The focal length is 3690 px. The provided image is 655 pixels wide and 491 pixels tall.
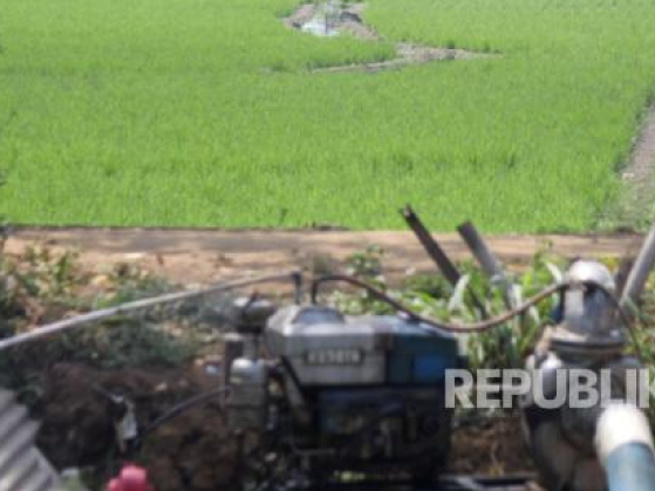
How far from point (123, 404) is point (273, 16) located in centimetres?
4825

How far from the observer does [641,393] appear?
11.0 meters

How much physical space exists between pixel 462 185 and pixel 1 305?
10971mm

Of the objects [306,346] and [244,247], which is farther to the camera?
[244,247]

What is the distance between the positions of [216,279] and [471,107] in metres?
19.6

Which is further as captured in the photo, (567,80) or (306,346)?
(567,80)

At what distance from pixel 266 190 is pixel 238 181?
1.01 metres

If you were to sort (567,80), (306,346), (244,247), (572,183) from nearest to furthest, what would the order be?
(306,346), (244,247), (572,183), (567,80)

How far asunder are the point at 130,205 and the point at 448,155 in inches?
196

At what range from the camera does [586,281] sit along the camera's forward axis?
10.5 metres

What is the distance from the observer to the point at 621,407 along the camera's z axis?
32.4ft

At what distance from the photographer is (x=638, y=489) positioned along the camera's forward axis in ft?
29.9

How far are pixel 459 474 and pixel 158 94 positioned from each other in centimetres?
2399

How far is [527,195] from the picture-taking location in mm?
22344

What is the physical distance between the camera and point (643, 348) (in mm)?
12316

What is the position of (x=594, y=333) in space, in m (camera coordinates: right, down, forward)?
(0.76, 0.25, 10.51)

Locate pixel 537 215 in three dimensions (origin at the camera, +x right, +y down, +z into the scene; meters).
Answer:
(1.18, -0.17, 20.83)

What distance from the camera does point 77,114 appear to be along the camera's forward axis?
3197 centimetres

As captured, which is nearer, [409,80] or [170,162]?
[170,162]

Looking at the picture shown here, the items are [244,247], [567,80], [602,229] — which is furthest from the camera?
[567,80]

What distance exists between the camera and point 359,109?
107 feet

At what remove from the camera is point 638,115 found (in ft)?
104

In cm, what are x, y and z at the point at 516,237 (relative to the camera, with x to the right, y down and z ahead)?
(79, -3, 1548)
